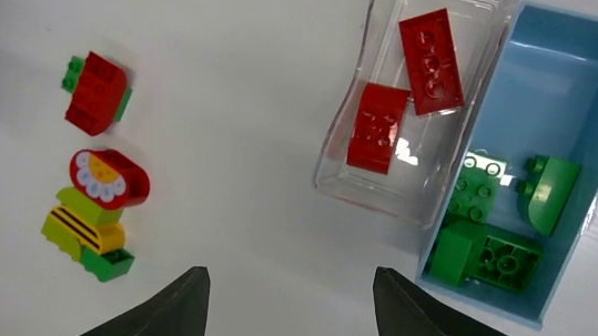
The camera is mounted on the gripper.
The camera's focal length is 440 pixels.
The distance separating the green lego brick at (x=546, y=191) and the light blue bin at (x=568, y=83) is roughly 7.8 centimetres.
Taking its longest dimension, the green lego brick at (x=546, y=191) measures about 4.2 centimetres.
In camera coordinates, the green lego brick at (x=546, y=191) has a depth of 27.0 centimetres.
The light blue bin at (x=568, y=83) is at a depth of 28.7 centimetres.
